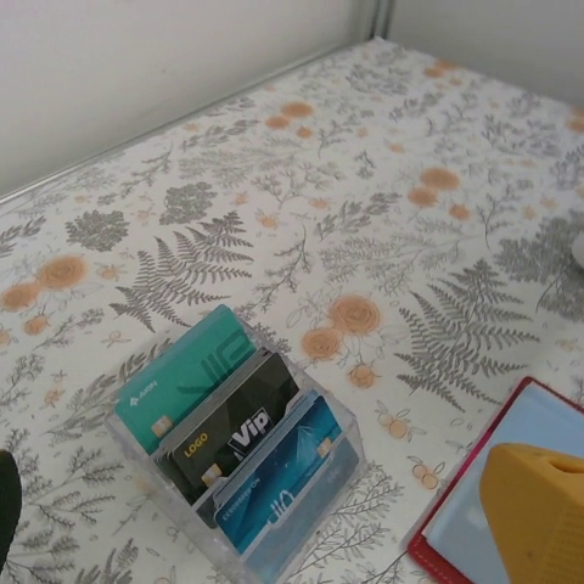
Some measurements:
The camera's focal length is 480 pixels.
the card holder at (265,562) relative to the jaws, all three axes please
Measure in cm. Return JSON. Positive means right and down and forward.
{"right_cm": 1.1, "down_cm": 16.3, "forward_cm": 9.5}
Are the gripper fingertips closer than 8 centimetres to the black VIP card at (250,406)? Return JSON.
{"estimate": false}
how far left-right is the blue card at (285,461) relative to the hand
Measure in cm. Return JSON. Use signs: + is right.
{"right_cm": 2.2}
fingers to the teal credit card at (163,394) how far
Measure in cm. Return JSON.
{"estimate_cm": 18.1}
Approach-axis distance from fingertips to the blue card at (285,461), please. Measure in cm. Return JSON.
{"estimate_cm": 12.8}
